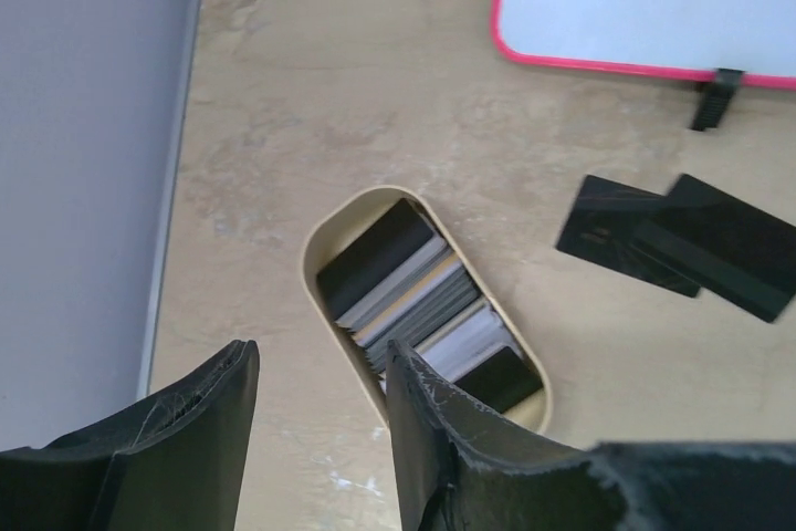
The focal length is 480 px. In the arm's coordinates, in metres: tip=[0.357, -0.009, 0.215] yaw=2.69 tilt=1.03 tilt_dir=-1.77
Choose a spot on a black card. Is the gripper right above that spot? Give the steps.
Black card: at (736, 249)
Where the gripper would land: (444, 346)
Error right in the image ≈ 0.173 m
Error up in the image ≈ 0.056 m
Image right, in the arm's axes = (cos(yaw), sin(yaw)) = (cos(2.69), sin(2.69)) = (-0.900, 0.436)
Image up, in the arm's axes = (-sin(yaw), cos(yaw)) = (-0.436, -0.900)
Move = error right × image right + error up × image up = 0.173 × (-0.900, 0.436) + 0.056 × (-0.436, -0.900) = (-0.180, 0.025) m
Goal = tip + move = (0.357, -0.009) + (-0.180, 0.025) = (0.177, 0.016) m
Length of the move = √((-0.180)² + 0.025²) = 0.182 m
Lined up (within 0.02 m)? 0.182 ≥ 0.02, so no
